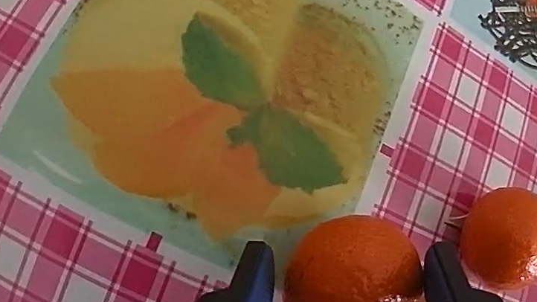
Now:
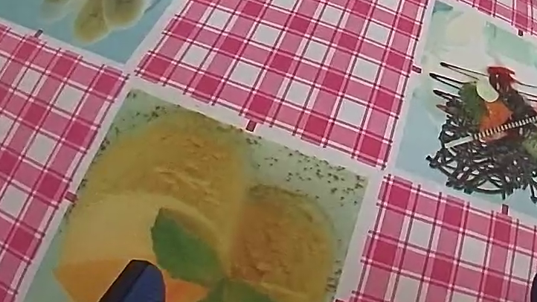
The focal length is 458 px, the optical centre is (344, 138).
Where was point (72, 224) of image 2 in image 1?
[82, 23]
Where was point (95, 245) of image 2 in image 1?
[110, 50]
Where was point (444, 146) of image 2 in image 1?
[494, 9]
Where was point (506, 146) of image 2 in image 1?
out of view
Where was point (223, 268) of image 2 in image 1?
[264, 92]
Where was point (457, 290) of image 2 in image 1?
[495, 157]
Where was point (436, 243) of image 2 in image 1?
[481, 104]
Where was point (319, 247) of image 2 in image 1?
[371, 83]
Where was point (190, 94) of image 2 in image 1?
out of view
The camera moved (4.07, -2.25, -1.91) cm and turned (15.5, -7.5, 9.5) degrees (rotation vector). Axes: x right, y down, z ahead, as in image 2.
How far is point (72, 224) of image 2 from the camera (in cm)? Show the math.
Match in image 1: (82, 23)
Lens distortion: too large to triangulate
Depth ≈ 15.6 cm
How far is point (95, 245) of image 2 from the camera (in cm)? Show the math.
Match in image 1: (110, 50)
Lens distortion: too large to triangulate
Depth ≈ 15.5 cm
